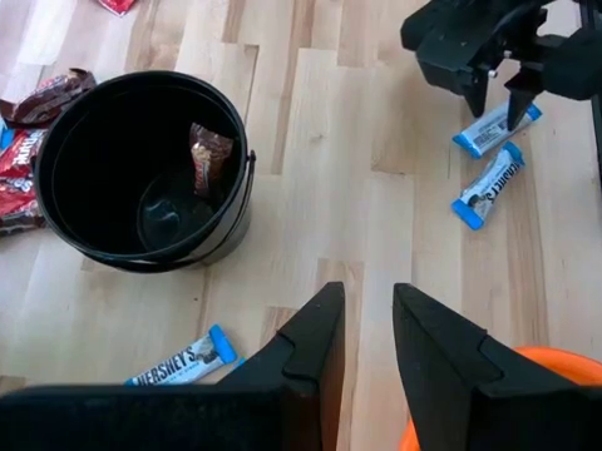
<question>What distance is there between pixel x=24, y=298 and pixel x=33, y=158? [cm]</question>
<answer>13.0 centimeters.</answer>
<question>Which one's further back, pixel x=355, y=31 or pixel x=317, y=241?</question>
<answer>Pixel x=355, y=31.</answer>
<question>For the log: distance between pixel x=423, y=277 and pixel x=193, y=342? [cm]</question>
<answer>21.4 centimeters.</answer>
<question>Estimate depth: pixel x=33, y=158. [cm]</question>
<answer>40.0 centimeters.</answer>
<question>Please tell me the depth of pixel x=29, y=272 as seen from the camera. [cm]</question>
<answer>39.5 centimeters.</answer>
<question>Tell me if pixel x=193, y=342 is nearer to the camera than 90 centimeters.</question>
<answer>Yes.</answer>
